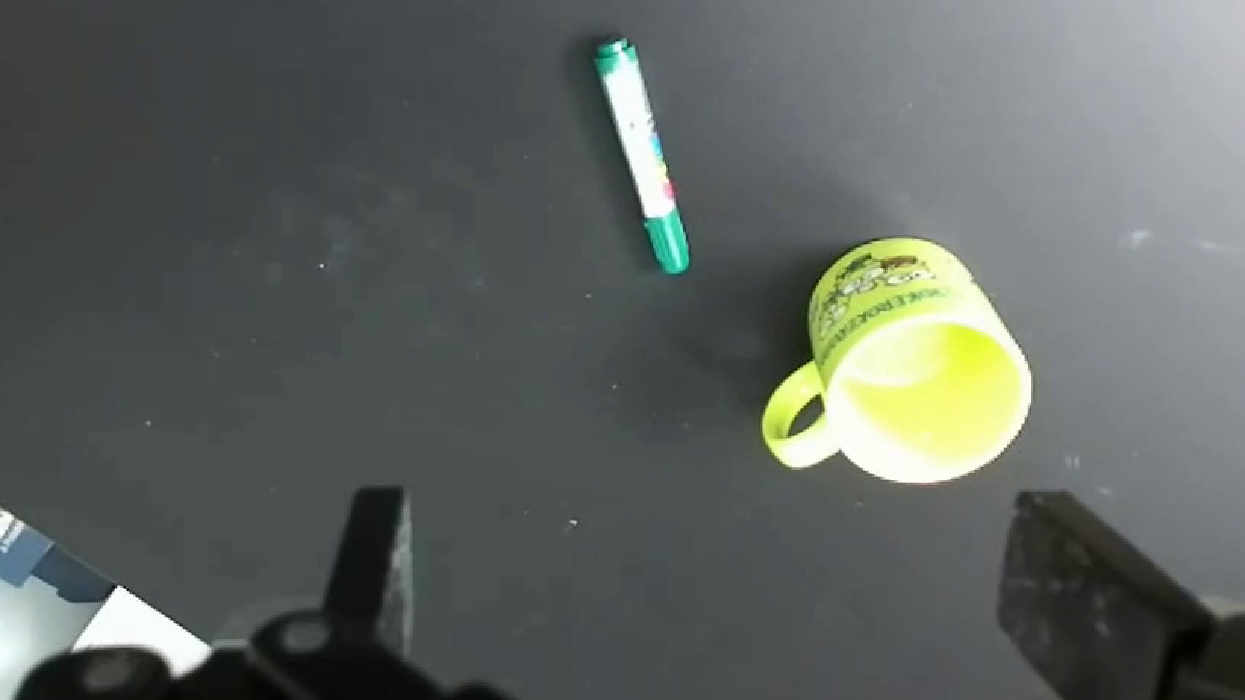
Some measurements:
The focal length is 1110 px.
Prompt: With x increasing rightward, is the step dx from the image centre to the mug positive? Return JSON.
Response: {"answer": "yes"}

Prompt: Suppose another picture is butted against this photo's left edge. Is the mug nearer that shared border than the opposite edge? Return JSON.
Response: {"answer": "no"}

